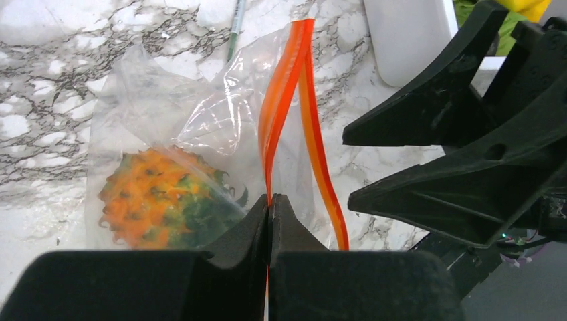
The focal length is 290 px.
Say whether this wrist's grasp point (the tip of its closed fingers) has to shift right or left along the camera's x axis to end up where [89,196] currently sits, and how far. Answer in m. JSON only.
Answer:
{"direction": "left", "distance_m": 0.189}

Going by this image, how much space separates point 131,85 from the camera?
0.309 m

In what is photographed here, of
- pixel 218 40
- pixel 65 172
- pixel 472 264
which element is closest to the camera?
pixel 65 172

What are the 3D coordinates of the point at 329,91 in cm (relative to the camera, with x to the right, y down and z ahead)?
(6.1, -10.0, 40.0)

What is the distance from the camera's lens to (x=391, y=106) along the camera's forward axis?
20.0cm

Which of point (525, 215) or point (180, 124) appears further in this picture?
point (525, 215)

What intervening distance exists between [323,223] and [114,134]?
0.266 meters

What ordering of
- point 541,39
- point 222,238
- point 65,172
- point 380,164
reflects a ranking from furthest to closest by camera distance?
1. point 380,164
2. point 65,172
3. point 541,39
4. point 222,238

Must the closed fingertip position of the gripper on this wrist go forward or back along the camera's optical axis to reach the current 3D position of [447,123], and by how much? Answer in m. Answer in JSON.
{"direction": "forward", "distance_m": 0.057}

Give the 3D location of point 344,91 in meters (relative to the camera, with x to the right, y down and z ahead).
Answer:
(0.083, -0.102, 0.409)

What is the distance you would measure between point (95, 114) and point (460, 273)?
1.805ft

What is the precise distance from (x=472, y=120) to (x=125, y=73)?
1.067 feet

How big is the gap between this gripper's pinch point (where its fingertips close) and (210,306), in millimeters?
106

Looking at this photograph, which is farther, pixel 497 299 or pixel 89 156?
pixel 497 299

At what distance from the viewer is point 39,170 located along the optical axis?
0.274 m

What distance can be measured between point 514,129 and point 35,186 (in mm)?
371

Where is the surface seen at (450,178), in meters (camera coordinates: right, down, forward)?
(0.085, 0.008, 0.150)

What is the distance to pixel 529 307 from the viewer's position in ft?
1.688

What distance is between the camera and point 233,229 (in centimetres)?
9.8

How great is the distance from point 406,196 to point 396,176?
0.014m

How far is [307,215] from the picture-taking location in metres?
0.374

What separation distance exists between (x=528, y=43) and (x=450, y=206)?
0.319ft

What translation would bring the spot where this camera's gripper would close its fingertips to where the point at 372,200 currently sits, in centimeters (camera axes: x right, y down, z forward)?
(5.7, 0.3, 1.8)

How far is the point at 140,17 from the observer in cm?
31.8

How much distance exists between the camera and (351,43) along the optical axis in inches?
16.54

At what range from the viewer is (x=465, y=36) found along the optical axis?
175 millimetres

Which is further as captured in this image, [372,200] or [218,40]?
[218,40]
